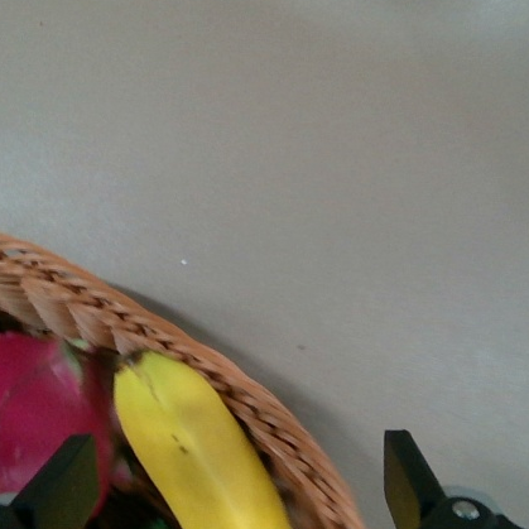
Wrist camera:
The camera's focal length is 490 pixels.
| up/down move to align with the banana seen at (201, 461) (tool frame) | 1.9 cm down. |
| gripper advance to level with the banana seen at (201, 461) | 2.3 cm. |
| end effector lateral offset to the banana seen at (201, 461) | 1.7 cm to the left. |
